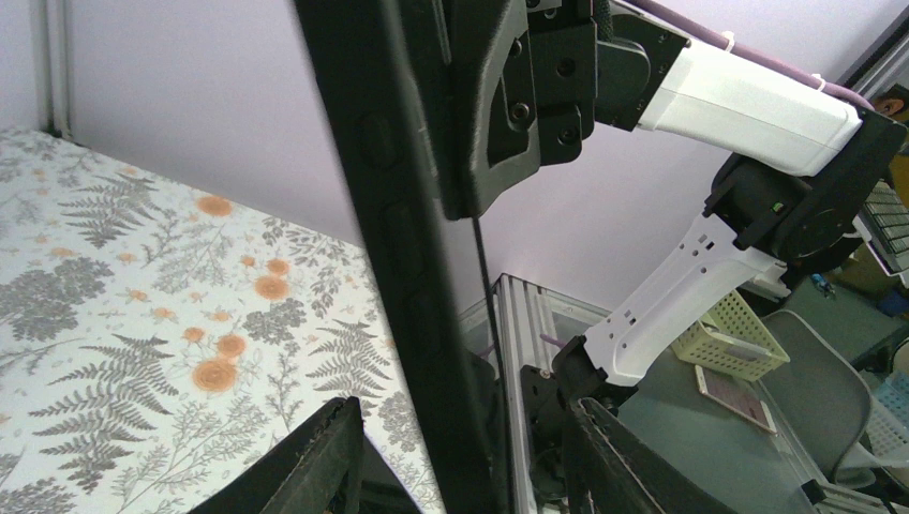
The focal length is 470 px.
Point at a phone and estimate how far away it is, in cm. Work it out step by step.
Pixel: (717, 386)
Edges: (696, 374), (772, 418)
Apparent size = √((772 - 696)² + (418 - 374)²) = 88 px
Actual size ≈ 16.0 cm
Depth = focal length · actual size / apparent size = 470 · 16.0 / 88 = 85.5 cm
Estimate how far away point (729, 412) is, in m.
0.807
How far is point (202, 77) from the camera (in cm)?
64.8
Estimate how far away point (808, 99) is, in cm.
31.0
